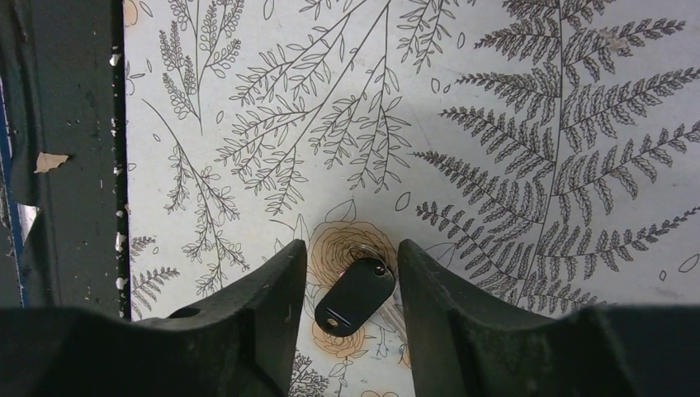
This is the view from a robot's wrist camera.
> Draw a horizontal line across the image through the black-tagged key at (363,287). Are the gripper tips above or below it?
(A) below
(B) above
(B) above
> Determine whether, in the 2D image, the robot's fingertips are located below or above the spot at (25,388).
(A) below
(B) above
(B) above
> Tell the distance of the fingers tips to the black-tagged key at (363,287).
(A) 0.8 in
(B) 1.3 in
(A) 0.8 in
